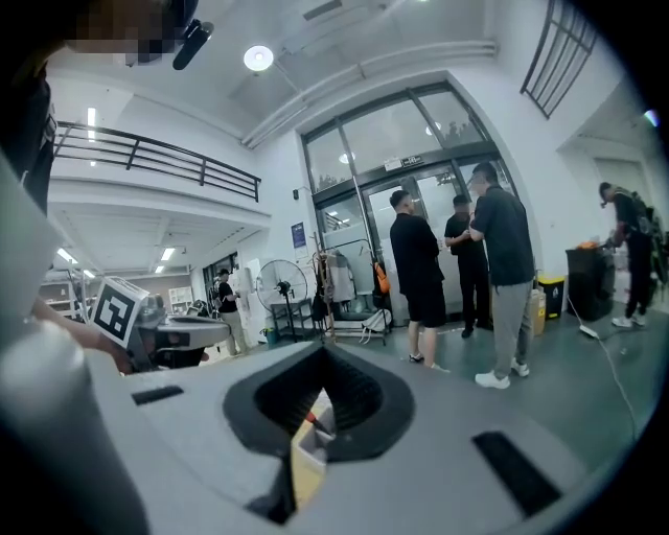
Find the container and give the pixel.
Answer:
(310, 447)

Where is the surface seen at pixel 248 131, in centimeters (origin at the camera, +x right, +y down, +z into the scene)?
(-180.7, -313.9, 273.1)

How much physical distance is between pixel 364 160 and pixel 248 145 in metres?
2.809

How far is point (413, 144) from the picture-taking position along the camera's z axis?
83.30 inches

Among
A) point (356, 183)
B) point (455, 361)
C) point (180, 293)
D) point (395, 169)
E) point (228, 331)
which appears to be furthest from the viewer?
point (180, 293)

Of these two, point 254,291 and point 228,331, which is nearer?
point 228,331

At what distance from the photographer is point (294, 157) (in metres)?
2.856

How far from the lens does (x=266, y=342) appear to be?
9.419 ft

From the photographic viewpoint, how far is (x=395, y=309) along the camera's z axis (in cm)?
245.0

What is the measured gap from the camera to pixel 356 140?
8.462ft

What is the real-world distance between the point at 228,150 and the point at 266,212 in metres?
1.687

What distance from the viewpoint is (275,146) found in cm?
307.2

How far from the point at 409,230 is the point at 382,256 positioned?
1.362 meters

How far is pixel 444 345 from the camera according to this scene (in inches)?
60.33

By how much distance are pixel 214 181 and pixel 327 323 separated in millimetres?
3382

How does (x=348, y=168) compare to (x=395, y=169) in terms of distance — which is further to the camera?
(x=348, y=168)

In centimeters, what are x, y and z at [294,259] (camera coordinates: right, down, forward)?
(-61.6, -14.1, 294.0)

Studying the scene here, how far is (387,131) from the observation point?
229.8 centimetres
